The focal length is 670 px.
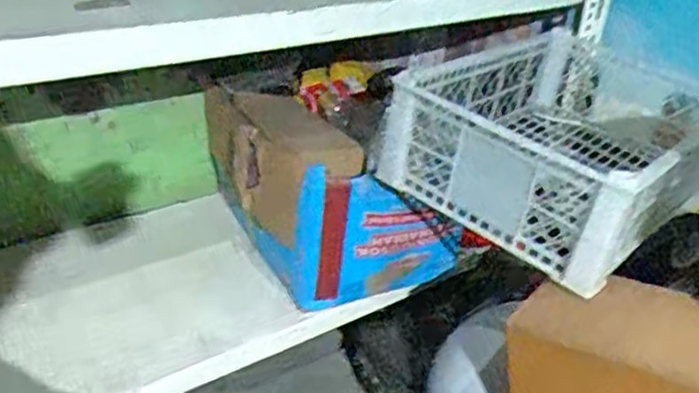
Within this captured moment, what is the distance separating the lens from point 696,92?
3.245 ft

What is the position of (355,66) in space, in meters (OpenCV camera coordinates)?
(0.010, -0.214, 1.107)

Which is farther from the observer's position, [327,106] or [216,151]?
[216,151]

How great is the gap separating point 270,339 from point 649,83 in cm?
69.2

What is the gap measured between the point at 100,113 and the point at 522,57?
63.8cm

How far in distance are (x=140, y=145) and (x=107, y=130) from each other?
0.076 m

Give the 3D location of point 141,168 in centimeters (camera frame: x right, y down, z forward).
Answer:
(-34.9, -4.8, 114.0)

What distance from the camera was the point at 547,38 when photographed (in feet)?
3.487

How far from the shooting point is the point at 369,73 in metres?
1.127

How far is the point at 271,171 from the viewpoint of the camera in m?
0.993

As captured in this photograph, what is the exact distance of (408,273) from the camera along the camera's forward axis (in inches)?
40.89

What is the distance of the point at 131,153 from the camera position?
110.7cm

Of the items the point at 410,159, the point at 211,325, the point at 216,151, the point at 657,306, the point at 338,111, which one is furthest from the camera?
the point at 216,151

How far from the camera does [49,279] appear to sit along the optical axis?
1.017 meters

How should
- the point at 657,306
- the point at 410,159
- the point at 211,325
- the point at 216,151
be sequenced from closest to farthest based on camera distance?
the point at 657,306 < the point at 410,159 < the point at 211,325 < the point at 216,151

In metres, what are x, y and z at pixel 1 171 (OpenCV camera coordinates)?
(-0.528, -0.038, 1.035)

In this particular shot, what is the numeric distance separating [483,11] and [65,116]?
640mm

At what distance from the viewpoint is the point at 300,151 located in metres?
0.990

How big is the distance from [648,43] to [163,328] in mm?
842

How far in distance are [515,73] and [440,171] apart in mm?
272

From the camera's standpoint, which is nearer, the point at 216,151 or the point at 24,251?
the point at 24,251

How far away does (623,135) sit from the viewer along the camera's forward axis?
102.6 centimetres

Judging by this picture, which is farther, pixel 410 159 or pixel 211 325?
pixel 211 325
